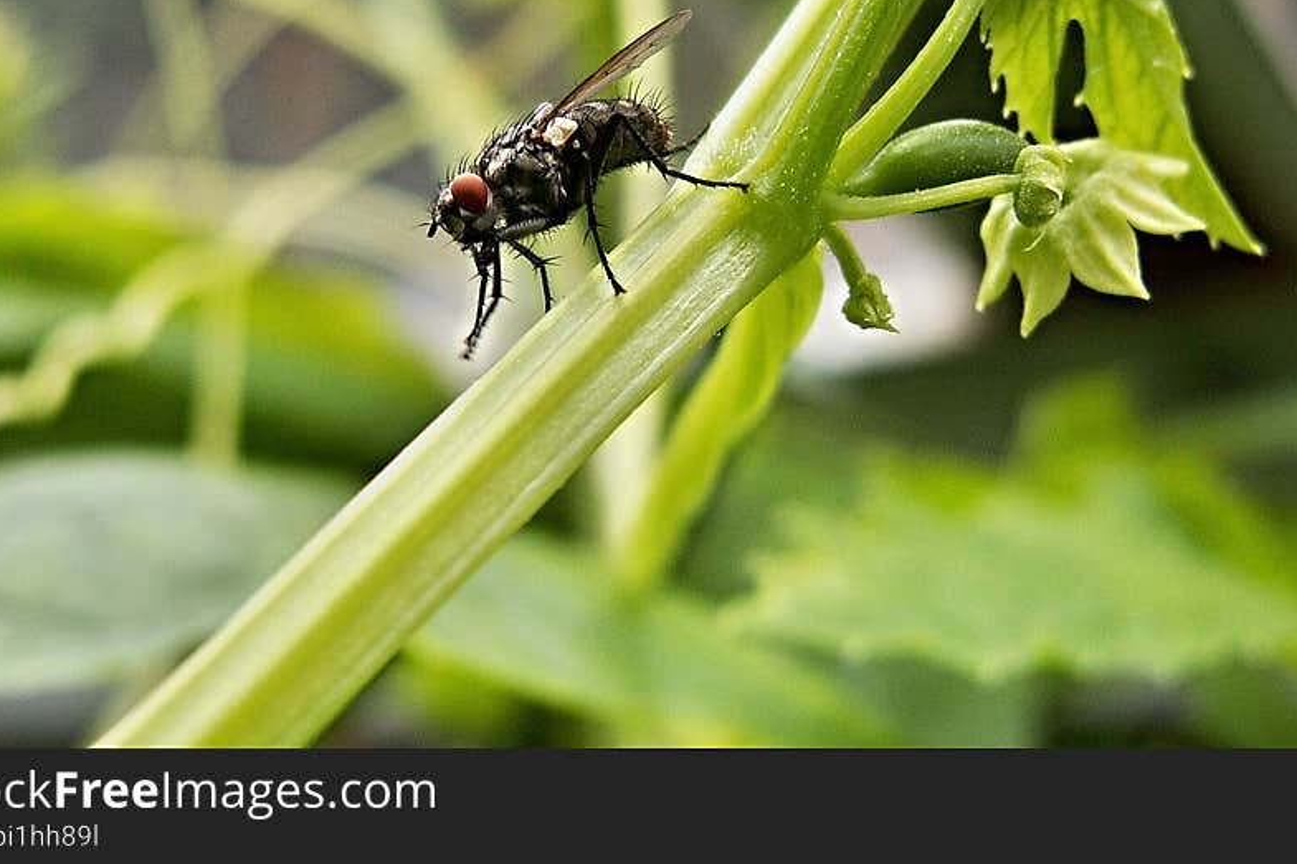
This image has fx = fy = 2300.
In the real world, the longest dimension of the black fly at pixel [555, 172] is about 0.7 in.
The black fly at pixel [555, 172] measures 0.4 in across.
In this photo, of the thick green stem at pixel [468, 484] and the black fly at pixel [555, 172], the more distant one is the black fly.
